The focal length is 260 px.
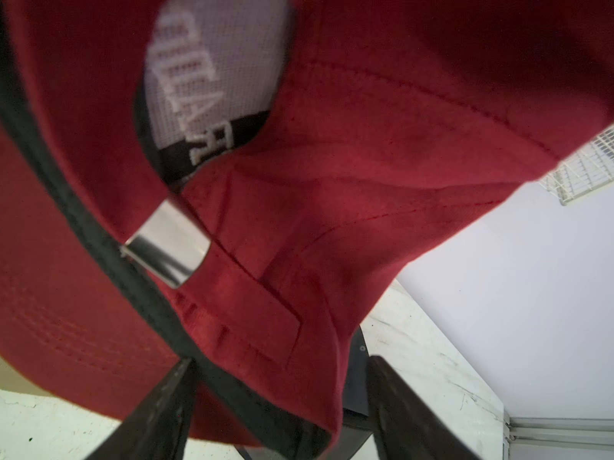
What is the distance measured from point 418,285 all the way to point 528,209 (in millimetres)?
236

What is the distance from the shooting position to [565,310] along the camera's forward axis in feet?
1.56

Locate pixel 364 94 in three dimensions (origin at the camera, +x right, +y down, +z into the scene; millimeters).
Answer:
(15, -34, 71)

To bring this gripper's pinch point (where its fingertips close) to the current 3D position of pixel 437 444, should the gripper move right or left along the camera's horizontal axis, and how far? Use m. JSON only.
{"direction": "right", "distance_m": 0.040}

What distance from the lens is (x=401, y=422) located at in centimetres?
7.5

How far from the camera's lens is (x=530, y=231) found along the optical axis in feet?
1.47

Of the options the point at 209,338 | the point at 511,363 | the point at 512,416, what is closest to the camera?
the point at 209,338

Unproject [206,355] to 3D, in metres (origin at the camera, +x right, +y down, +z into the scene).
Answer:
(-0.034, 0.040, 0.084)

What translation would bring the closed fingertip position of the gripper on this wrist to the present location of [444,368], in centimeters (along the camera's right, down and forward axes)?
(27.8, 20.7, 45.6)

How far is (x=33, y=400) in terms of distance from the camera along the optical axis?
21.8 centimetres

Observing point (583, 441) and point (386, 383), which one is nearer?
point (386, 383)

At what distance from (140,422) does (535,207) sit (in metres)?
0.54

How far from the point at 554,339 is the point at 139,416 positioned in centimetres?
66.0

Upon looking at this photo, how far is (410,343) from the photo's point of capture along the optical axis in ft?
1.75

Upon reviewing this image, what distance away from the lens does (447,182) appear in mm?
83

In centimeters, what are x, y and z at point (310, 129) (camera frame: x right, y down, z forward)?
(0.1, -2.8, 7.8)

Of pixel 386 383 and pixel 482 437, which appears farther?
pixel 482 437

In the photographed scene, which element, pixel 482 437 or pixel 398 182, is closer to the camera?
pixel 398 182

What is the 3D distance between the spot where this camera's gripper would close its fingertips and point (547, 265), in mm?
531

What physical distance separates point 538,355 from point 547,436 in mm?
173

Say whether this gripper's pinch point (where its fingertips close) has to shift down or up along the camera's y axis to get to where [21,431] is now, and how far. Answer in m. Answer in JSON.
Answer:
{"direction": "down", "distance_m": 0.122}

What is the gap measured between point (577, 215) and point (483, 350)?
0.31 meters

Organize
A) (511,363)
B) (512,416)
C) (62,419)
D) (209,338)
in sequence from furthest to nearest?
1. (512,416)
2. (511,363)
3. (62,419)
4. (209,338)

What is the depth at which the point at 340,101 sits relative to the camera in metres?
0.07

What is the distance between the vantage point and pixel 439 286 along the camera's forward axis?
1.888 ft

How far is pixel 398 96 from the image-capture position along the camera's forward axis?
7.0cm

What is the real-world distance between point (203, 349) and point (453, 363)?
2.071 ft
